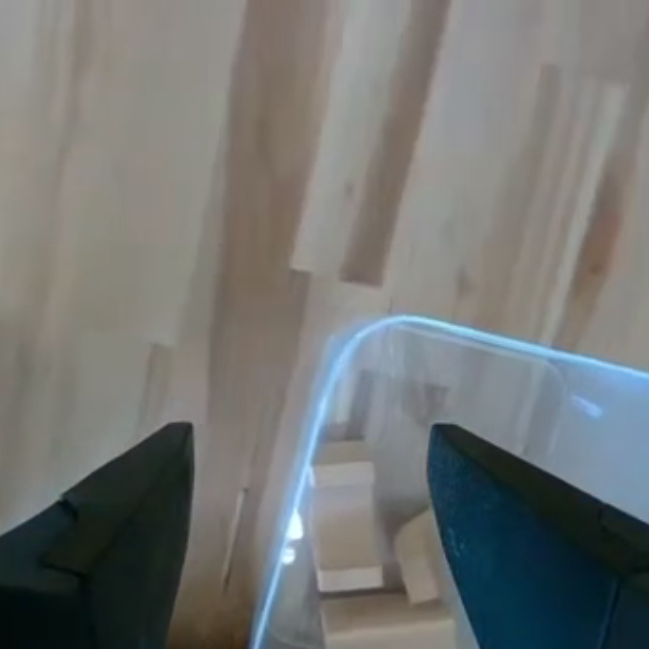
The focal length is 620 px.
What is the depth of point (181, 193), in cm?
28.2
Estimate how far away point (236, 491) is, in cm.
30.7
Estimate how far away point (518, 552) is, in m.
0.077
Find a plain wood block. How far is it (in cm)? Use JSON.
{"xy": [389, 636], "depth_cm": 28.6}
